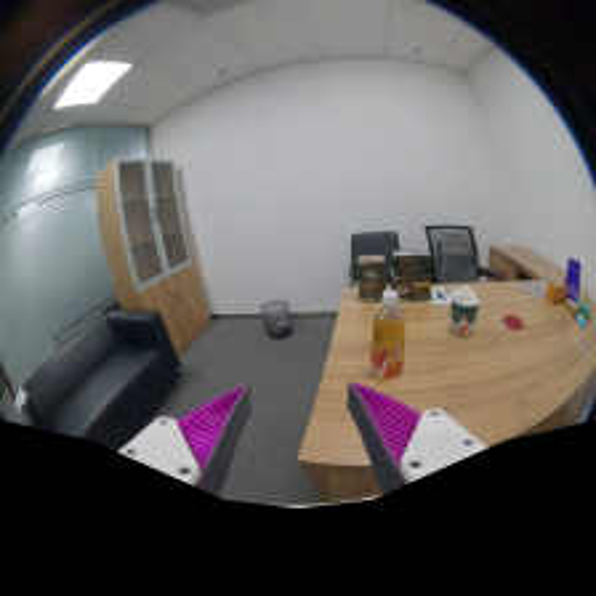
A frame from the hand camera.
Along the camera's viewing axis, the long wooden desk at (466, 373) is 39cm out.
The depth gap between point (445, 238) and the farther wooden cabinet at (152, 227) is 26cm.
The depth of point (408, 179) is 150cm.
